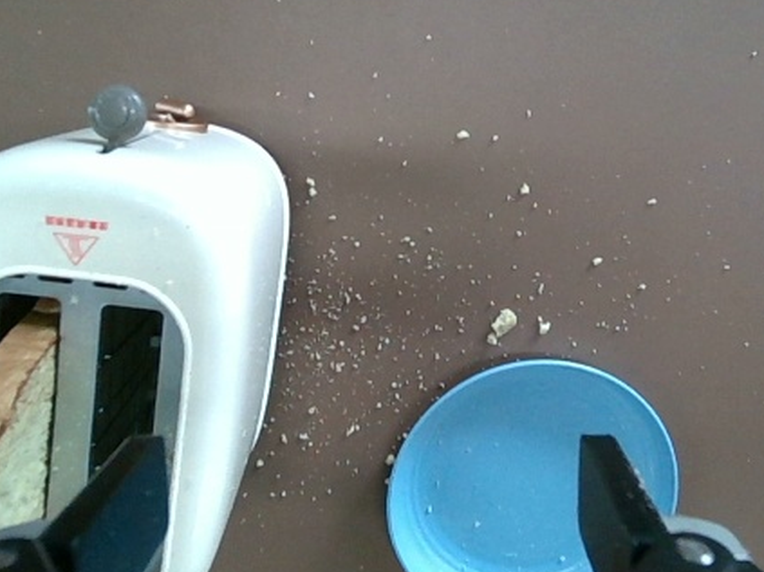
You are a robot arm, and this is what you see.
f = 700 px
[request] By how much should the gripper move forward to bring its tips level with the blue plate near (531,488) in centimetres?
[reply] 30.6
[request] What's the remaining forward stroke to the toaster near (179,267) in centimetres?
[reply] 11.9
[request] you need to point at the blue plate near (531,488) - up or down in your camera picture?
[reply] down
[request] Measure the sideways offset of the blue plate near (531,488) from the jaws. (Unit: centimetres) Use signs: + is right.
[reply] 8.8
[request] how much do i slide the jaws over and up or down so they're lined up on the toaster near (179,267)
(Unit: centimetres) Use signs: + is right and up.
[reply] -8.7, 1.9
